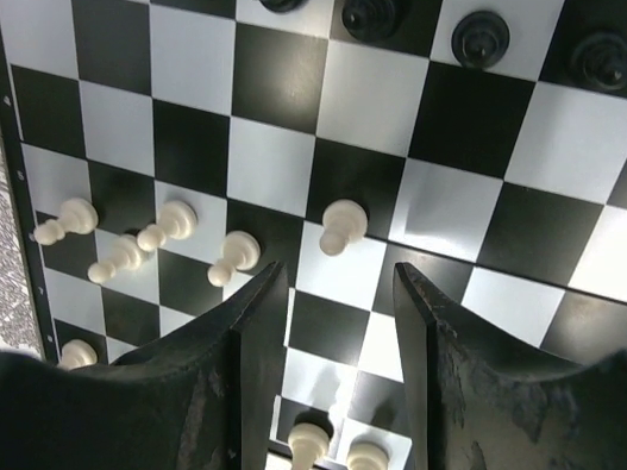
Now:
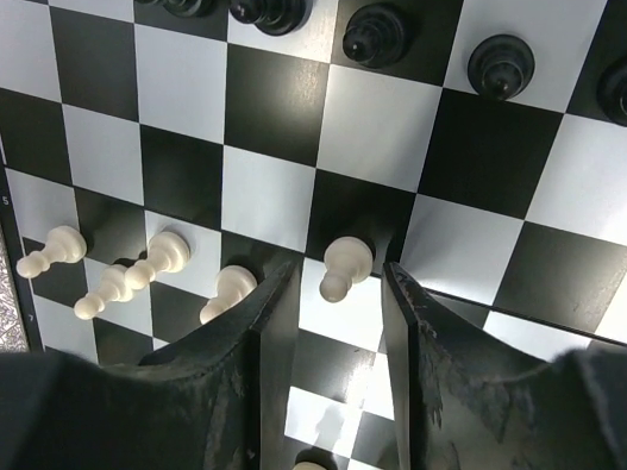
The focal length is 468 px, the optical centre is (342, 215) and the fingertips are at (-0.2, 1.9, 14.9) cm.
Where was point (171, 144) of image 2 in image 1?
[182, 117]
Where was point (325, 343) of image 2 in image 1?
[322, 303]
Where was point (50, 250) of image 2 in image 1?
[64, 219]
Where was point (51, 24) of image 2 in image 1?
[71, 5]
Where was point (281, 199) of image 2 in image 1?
[283, 167]
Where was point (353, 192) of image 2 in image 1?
[349, 158]
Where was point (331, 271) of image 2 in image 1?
[329, 229]
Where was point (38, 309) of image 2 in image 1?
[48, 282]
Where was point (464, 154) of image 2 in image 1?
[449, 120]
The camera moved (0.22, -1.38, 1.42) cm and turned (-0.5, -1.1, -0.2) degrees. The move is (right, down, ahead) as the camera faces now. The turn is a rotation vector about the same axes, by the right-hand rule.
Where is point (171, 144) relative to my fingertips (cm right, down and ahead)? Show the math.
Same point in image 1: (182, 117)
Lens distortion: small
With the camera's turn undone = (182, 117) rotated by (0.5, 1.1, 0.2) degrees = (192, 113)
Shift in y = 113 - 144 = -31 px
Pixels from centre = 113 - 215 = -102 px
Depth = (focal length * move down - pixels from centre * move ahead) / shift = (468 * (-1.38) - (-102) * 1.42) / (-31) = (-645.84 - (-144.84)) / (-31) = -501 / (-31) = 16.2 cm
Right of the camera = (x - centre x) * depth / focal length = (171 - 342) * 16.2 / 468 = -5.9 cm
Down from the camera = (y - centre y) * depth / focal length = (144 - 215) * 16.2 / 468 = -2.5 cm
Offset = (right, down, depth) - fingertips = (-5.9, -2.5, 16.2) - (-0.2, 1.9, 14.9) = (-5.7, -4.4, 1.3) cm
Between the fingers? no
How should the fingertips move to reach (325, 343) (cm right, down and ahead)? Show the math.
Same point in image 1: (322, 303)
Lens distortion: small
With the camera's turn undone = (322, 303) rotated by (0.5, 1.1, 0.2) degrees = (331, 299)
Shift in y = 299 - 343 = -44 px
Pixels from centre = 299 - 215 = 84 px
Depth = (focal length * move down - pixels from centre * move ahead) / shift = (468 * (-1.38) - 84 * 1.42) / (-44) = (-645.84 - 119.28) / (-44) = -765.12 / (-44) = 17.4 cm
Right of the camera = (x - centre x) * depth / focal length = (325 - 342) * 17.4 / 468 = -0.6 cm
Down from the camera = (y - centre y) * depth / focal length = (343 - 215) * 17.4 / 468 = 4.8 cm
Offset = (right, down, depth) - fingertips = (-0.6, 4.8, 17.4) - (-0.2, 1.9, 14.9) = (-0.4, 2.9, 2.5) cm
Between the fingers? no
